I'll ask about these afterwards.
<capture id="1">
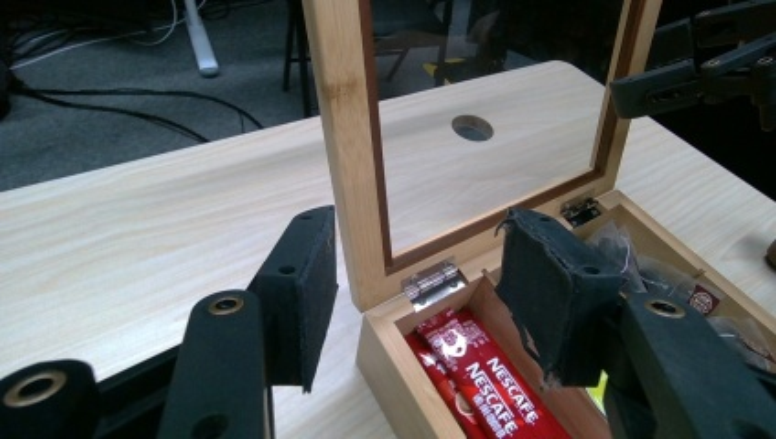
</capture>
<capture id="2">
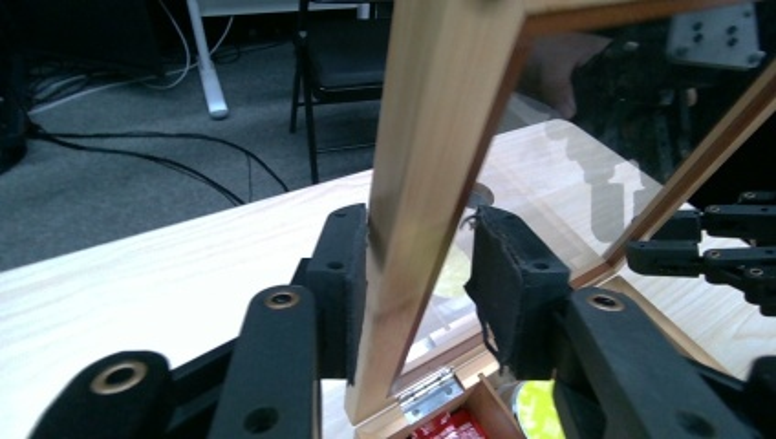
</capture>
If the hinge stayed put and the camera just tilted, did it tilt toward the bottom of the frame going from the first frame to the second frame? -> no
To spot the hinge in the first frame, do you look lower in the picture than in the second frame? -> no
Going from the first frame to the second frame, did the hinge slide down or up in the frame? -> down
